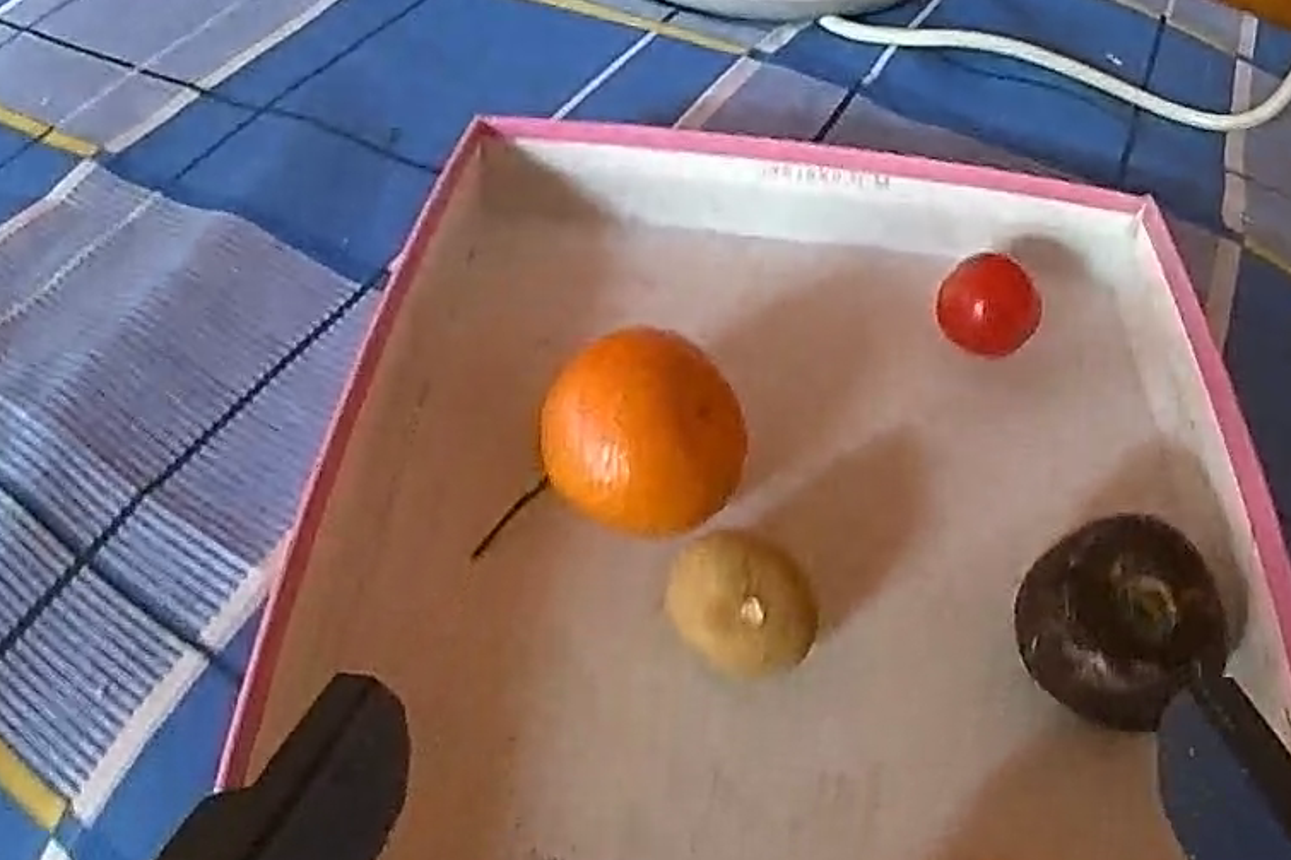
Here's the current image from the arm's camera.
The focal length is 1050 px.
Q: If you counted objects on each side of the photo's vertical midline, which side's count, left or right, would include the dark round fruit at x=1125, y=623?
A: right
Q: To drag a selection box from the center of the dark round fruit at x=1125, y=623 to the center of the red fruit at x=992, y=306 in top-origin pixel coordinates, would the y displacement be negative or positive?
A: negative
Q: Suppose the picture is mirrored left-to-right. Is the orange at x=640, y=414 then to the right or left of the red fruit at x=992, y=306?
A: right
Q: Suppose the image is mirrored top-to-bottom; is the dark round fruit at x=1125, y=623 then positioned lower in it than the red fruit at x=992, y=306?
A: no
Q: From which side of the photo should a sideways-moving cover start so that the dark round fruit at x=1125, y=623 stays visible longer than the orange at x=640, y=414, left or right?
A: left
Q: Imagine wiping the image blank with a sideways stroke beginning at the left border. Does the red fruit at x=992, y=306 vanish ahead of the centre point?
A: no
